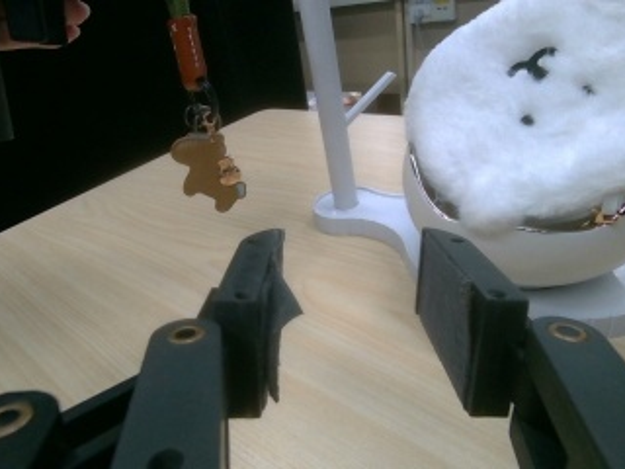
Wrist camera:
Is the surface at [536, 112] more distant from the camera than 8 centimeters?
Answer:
yes
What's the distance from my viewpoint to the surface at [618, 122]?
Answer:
around 17.6 centimeters
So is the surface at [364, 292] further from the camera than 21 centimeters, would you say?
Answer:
yes
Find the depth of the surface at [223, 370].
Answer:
around 6.3 centimeters
